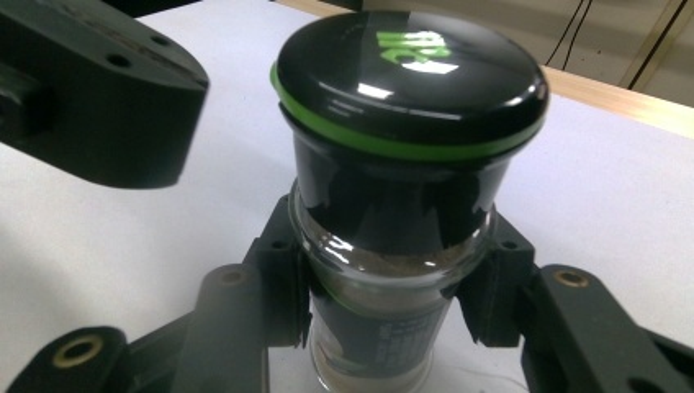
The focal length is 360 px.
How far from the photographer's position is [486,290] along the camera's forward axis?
0.071 metres

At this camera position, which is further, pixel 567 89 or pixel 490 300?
pixel 567 89

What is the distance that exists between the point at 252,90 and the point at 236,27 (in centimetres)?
13.8

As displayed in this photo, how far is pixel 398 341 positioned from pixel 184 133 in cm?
5.7

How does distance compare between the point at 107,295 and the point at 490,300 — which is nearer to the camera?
the point at 490,300

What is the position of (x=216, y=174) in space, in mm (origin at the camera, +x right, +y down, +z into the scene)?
(-71, -12, 196)

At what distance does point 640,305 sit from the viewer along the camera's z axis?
143mm

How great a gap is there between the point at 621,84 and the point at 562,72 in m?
1.066

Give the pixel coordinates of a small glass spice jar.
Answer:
(385, 271)

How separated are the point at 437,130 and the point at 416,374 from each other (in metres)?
0.079

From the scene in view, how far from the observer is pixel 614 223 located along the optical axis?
17.4 cm

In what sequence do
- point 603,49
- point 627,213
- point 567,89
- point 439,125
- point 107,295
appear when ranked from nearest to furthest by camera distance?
point 439,125
point 107,295
point 627,213
point 567,89
point 603,49

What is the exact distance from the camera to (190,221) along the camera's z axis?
171mm

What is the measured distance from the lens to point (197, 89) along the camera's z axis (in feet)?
0.188

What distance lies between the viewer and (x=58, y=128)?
5.4 cm

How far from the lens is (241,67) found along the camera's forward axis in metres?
0.292

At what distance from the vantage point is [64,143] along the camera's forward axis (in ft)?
0.183

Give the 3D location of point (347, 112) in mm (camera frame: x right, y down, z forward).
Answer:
(0, -9, 39)
